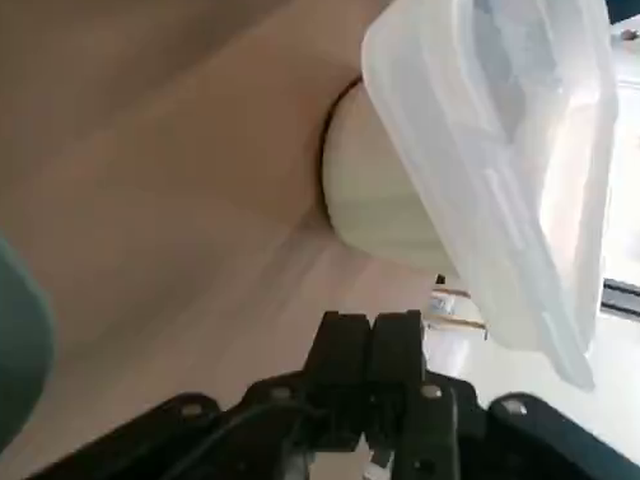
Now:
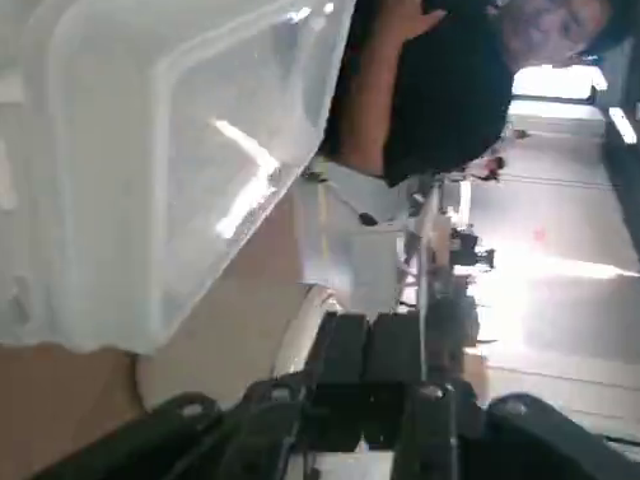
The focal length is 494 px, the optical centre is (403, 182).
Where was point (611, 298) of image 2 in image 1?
out of view
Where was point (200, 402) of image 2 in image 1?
on the gripper
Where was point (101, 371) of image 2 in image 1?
[291, 155]
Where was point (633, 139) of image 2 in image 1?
out of view
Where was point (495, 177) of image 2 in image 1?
hidden
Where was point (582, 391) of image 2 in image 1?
out of view
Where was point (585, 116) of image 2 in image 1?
out of view
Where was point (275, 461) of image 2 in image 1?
on the gripper
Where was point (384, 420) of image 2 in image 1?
on the gripper
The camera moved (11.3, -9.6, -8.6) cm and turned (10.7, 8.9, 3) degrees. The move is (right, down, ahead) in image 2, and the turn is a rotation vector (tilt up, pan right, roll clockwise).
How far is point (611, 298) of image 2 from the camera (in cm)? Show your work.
In image 1: out of view, so can't triangulate
Estimated depth ≈ 499.3 cm
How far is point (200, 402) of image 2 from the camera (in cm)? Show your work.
In image 1: it moves with the camera, so can't triangulate
Estimated depth ≈ 9.7 cm
